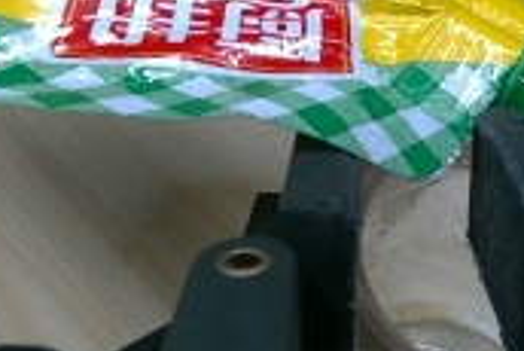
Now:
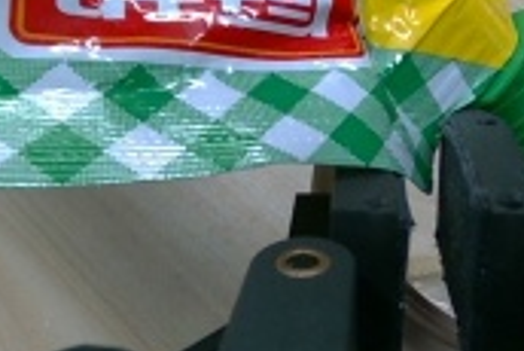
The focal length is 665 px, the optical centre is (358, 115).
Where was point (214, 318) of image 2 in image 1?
hidden
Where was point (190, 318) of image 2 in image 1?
hidden
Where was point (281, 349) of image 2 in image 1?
on the gripper
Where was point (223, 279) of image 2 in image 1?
hidden
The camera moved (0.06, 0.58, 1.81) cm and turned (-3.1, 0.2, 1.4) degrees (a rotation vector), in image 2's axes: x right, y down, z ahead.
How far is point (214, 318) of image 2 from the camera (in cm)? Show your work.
Match in image 1: hidden, so can't triangulate
Estimated depth ≈ 20.0 cm
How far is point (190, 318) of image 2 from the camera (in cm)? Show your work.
Match in image 1: hidden, so can't triangulate
Estimated depth ≈ 19.9 cm
